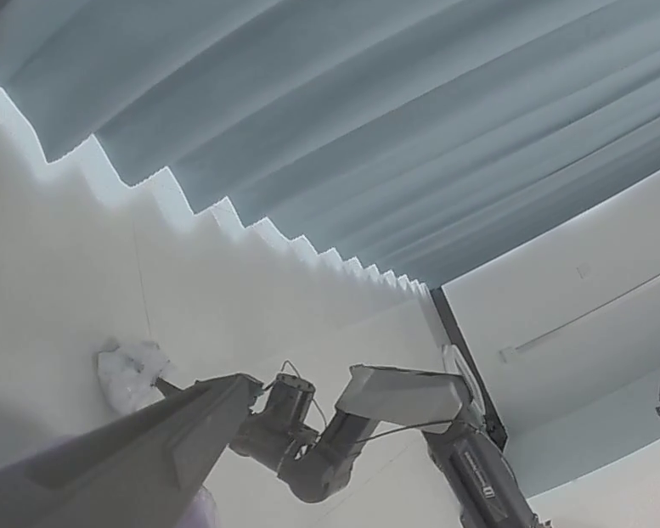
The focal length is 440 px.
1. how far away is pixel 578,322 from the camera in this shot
2464 millimeters
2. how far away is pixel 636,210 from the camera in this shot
2316 millimeters
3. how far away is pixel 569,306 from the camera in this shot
2496 millimeters
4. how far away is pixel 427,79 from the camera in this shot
812 millimeters
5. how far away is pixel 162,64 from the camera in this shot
589 millimeters
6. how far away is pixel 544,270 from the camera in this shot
2579 millimeters
